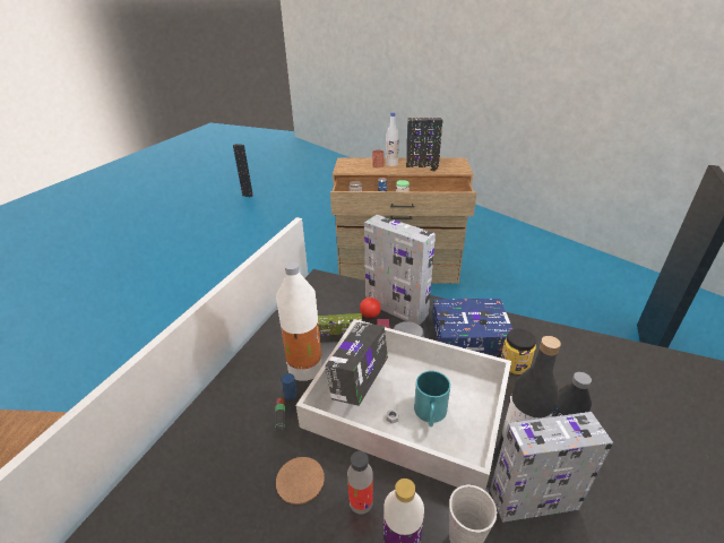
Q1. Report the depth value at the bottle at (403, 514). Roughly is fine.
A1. Approximately 64 cm.

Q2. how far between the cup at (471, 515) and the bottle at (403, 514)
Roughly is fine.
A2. Approximately 18 cm.

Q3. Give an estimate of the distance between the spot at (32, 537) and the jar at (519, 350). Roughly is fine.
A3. Approximately 101 cm.

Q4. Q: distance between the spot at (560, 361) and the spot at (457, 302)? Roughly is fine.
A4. Approximately 30 cm.

